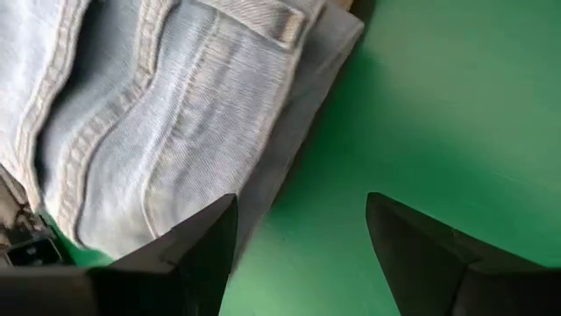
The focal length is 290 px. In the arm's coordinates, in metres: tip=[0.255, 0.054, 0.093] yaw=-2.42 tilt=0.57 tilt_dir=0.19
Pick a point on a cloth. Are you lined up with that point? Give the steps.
Cloth: pixel (202, 73)
Spot straight below the gripper: (365, 175)
Offset right in the picture ≈ -0.052 m
Offset up in the picture ≈ 0.055 m
Picture right, in the arm's axes = (cos(yaw), sin(yaw)) = (cos(-2.42), sin(-2.42)) = (-0.751, -0.661)
Picture up, in the arm's axes = (-sin(yaw), cos(yaw)) = (0.661, -0.751)
Move = offset right × picture right + offset up × picture up = -0.052 × (-0.751, -0.661) + 0.055 × (0.661, -0.751) = (0.075, -0.007) m
Target = tip + move = (0.255, 0.054) + (0.075, -0.007) = (0.330, 0.047) m
Distance to move = √(0.075² + (-0.007)²) = 0.075 m
Lined up (within 0.02 m)? 0.075 ≥ 0.02, so no
